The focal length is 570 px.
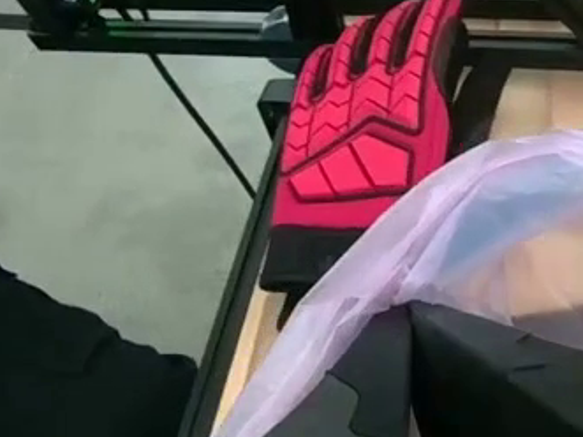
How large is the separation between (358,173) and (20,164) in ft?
4.688

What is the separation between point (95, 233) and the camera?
1385 millimetres

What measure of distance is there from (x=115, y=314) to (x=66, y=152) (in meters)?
0.517

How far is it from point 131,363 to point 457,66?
38.4cm

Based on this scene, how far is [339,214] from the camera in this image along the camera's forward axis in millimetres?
341

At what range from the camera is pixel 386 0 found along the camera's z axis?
0.465 metres

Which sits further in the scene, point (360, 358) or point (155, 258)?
point (155, 258)

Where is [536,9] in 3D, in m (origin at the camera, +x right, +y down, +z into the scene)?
(0.191, -0.163, 0.426)

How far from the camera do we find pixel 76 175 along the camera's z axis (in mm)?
1494

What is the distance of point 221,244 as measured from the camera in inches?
50.57

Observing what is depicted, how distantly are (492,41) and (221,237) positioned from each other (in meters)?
0.947

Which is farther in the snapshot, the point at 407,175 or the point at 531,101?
the point at 531,101

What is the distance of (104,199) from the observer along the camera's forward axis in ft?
4.699

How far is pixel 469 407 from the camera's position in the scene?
2.49 inches

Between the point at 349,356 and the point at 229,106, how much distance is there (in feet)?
4.680

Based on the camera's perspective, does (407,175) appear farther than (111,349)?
No

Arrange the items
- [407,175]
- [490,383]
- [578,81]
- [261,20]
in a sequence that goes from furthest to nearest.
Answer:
[261,20], [578,81], [407,175], [490,383]

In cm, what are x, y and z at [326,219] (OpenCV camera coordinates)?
(2.2, 0.1, 34.4)

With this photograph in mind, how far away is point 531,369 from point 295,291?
0.277m

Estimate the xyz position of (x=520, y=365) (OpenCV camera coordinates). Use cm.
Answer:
(2.6, 1.6, 6.1)

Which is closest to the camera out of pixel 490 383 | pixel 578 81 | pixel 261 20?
pixel 490 383

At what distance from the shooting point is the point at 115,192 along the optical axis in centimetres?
143.4

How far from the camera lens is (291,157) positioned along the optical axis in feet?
1.243
